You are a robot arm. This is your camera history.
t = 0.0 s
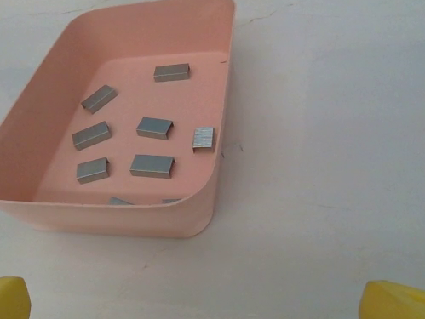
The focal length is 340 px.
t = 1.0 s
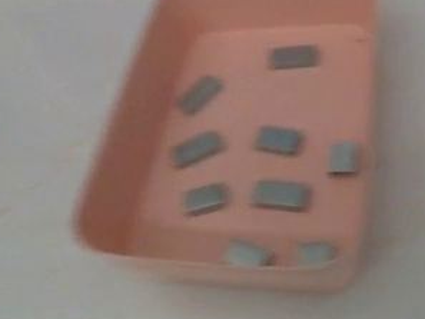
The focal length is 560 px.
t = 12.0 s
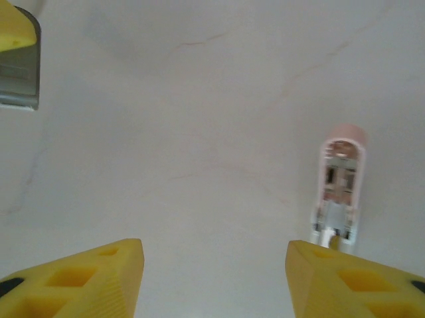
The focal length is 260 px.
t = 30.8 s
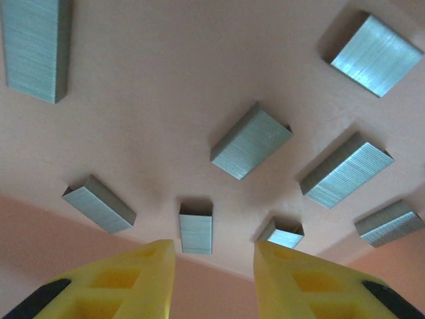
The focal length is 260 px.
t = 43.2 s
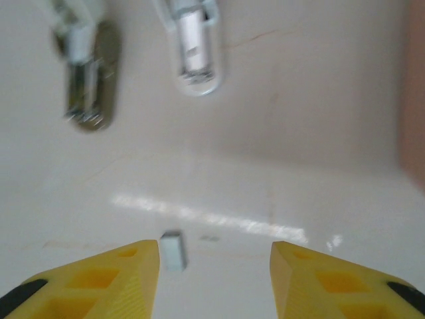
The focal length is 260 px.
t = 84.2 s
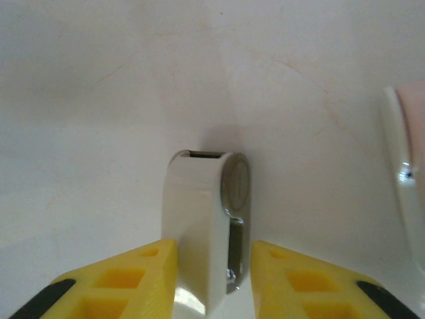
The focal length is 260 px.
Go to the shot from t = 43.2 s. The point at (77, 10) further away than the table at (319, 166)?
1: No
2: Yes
1
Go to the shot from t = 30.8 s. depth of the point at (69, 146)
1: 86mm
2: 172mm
1
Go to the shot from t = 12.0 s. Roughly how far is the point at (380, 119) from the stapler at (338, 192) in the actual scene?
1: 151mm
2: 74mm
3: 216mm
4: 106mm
2
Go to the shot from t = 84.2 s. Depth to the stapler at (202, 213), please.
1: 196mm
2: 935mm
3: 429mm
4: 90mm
4
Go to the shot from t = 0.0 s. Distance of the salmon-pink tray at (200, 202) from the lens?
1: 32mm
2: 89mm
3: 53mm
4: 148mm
4
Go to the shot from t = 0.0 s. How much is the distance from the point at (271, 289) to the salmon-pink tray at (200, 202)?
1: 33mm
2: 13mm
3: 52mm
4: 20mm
3
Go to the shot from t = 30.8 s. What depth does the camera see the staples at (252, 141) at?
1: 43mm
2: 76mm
2
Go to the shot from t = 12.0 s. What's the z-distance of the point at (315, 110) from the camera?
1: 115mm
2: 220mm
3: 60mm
2
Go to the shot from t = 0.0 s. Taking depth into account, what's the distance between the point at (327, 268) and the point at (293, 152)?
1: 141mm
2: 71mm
2
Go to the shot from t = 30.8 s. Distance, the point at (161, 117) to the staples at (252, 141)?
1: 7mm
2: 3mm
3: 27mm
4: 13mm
3
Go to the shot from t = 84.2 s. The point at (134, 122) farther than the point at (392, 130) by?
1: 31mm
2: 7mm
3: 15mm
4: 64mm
4
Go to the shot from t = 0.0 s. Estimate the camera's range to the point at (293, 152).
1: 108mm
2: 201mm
2
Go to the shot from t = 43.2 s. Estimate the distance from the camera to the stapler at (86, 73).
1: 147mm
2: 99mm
1
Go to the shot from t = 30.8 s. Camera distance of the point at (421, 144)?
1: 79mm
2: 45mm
1
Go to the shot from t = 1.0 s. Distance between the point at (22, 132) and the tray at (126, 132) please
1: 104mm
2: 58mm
1
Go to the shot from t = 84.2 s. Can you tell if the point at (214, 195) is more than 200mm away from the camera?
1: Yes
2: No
2
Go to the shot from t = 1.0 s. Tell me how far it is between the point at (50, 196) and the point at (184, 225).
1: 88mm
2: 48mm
1
